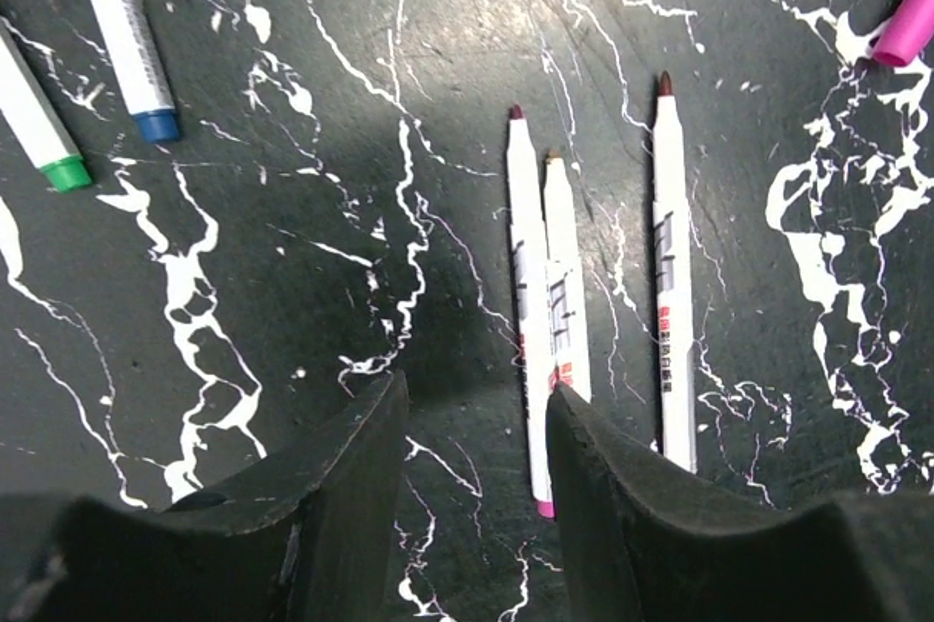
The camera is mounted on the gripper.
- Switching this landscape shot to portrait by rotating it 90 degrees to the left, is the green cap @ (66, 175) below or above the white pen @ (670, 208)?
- below
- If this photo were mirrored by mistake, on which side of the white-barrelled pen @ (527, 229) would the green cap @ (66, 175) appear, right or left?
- right
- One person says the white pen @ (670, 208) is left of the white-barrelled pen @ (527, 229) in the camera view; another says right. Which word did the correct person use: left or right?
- right
